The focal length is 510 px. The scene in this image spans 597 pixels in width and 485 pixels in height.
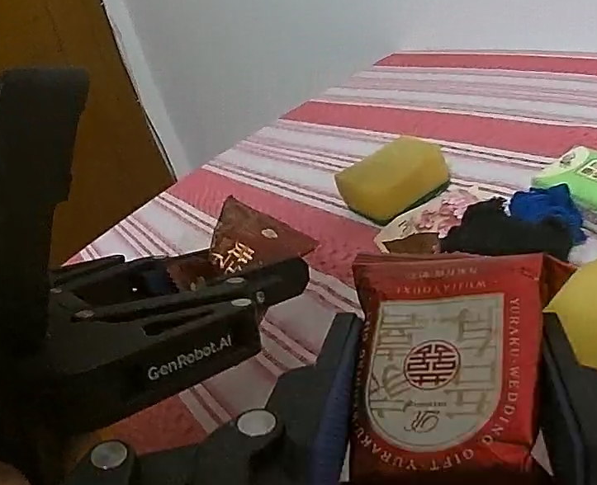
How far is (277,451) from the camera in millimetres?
79

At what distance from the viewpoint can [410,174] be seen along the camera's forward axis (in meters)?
0.354

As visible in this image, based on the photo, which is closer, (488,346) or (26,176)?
(488,346)

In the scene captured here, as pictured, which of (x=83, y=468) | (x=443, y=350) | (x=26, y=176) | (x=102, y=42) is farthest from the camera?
(x=102, y=42)

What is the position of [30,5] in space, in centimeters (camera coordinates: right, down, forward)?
(-84.7, -64.4, 126.0)

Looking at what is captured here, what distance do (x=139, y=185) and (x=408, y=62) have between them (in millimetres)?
1208

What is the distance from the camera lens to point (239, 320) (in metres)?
0.188

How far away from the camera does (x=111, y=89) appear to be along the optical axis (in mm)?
1508

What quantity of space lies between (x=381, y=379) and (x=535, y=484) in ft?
0.116

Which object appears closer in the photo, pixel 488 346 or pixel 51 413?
pixel 488 346

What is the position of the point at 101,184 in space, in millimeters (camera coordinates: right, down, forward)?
(-641, -165, 1556)

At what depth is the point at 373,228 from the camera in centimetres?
35.7

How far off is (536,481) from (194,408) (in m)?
0.236

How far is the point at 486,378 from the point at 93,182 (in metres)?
1.617

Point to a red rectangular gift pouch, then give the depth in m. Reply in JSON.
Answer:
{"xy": [450, 362], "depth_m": 0.094}

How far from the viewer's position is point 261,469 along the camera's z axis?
7.6 centimetres

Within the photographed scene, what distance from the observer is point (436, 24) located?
613 mm

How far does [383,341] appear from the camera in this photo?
0.335ft
